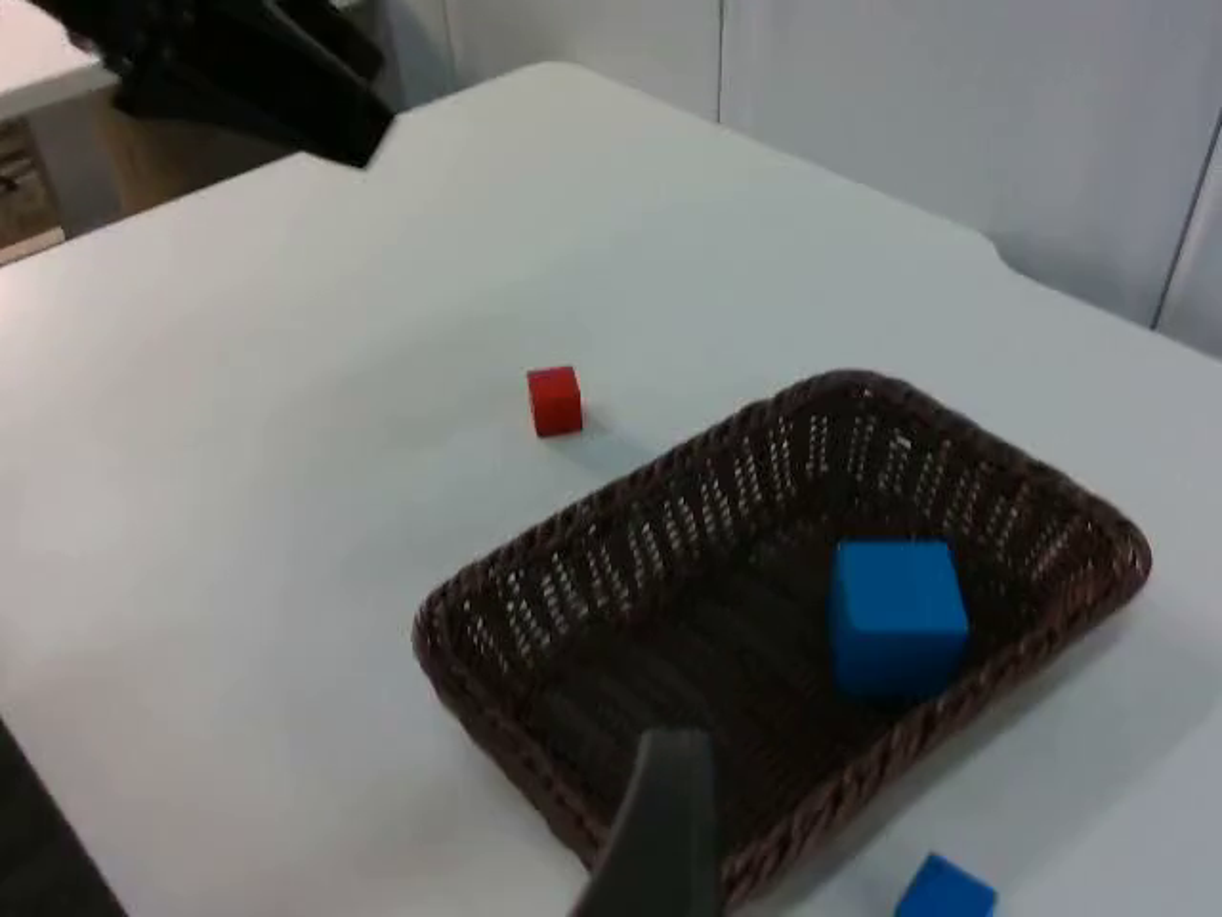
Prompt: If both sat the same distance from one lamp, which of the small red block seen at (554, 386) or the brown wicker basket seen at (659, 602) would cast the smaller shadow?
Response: The small red block

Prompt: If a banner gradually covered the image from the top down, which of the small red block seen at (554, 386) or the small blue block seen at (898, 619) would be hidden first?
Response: The small red block

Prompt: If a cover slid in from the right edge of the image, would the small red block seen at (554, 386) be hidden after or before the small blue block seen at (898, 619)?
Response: After

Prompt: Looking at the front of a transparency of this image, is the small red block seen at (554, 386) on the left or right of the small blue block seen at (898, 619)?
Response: Left

